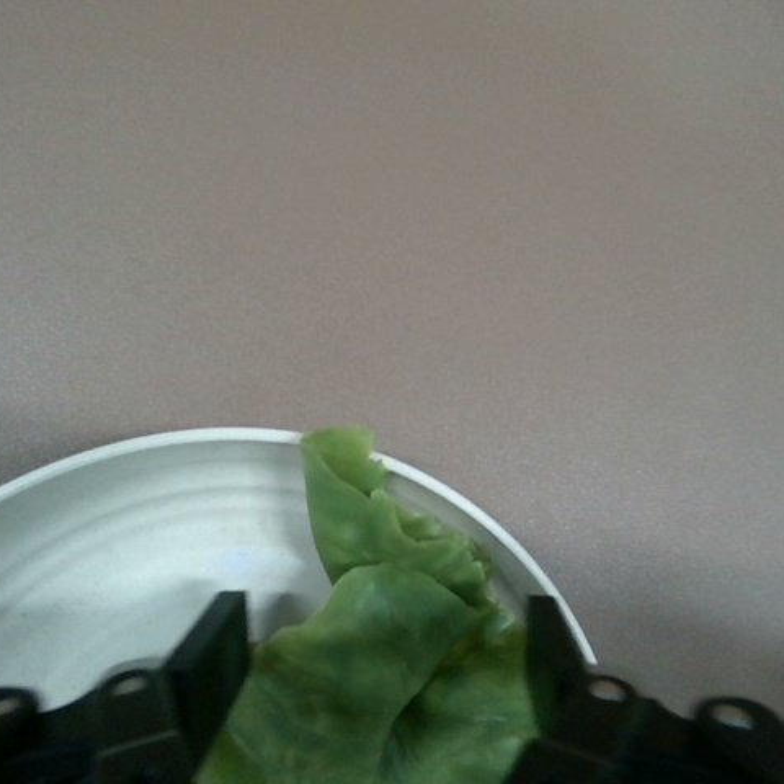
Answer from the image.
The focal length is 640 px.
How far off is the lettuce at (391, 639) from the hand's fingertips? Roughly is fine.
My estimate: 2 cm.
